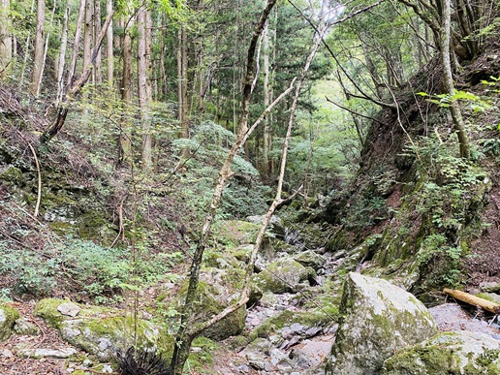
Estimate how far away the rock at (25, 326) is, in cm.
371.9
